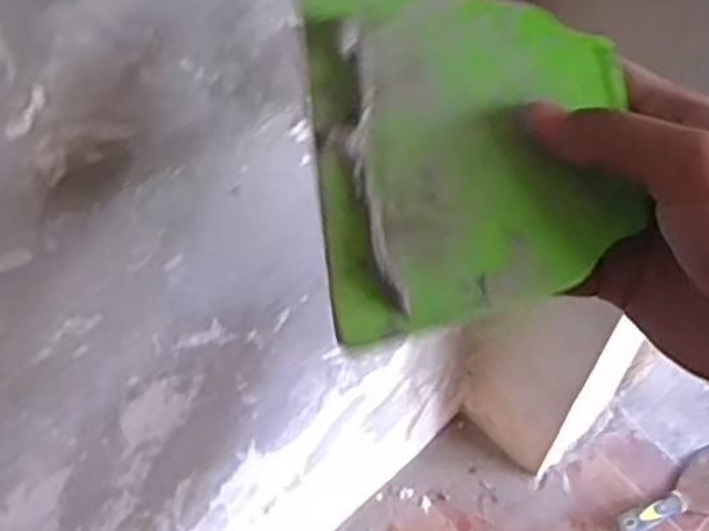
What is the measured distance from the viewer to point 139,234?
0.407 metres

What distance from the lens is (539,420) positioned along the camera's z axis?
3.563 ft

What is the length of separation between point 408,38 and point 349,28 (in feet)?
0.065

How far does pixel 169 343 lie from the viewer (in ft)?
1.630

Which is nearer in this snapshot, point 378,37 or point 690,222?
point 690,222

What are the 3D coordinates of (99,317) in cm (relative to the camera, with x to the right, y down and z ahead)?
(-12.4, 2.6, 42.9)

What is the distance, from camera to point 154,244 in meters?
0.421

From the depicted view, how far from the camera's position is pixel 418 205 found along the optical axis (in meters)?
0.264

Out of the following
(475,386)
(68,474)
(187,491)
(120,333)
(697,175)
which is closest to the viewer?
(697,175)

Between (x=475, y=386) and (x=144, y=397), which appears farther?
(x=475, y=386)

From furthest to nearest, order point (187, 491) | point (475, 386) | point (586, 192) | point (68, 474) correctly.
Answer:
1. point (475, 386)
2. point (187, 491)
3. point (68, 474)
4. point (586, 192)

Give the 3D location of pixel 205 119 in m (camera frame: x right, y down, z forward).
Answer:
(-0.065, -0.065, 0.382)

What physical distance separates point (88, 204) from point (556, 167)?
0.670 feet

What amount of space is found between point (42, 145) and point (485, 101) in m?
0.168

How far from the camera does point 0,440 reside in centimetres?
44.4

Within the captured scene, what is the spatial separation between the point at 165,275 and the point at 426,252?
218 mm

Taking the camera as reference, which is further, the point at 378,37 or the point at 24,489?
the point at 24,489

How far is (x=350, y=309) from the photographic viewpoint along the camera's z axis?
25.9 cm

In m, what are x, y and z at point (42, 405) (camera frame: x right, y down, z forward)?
(-0.159, 0.072, 0.448)

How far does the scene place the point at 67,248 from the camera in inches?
14.88

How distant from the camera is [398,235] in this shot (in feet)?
0.859

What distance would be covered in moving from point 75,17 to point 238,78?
0.088 meters

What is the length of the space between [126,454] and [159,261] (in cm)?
17.8
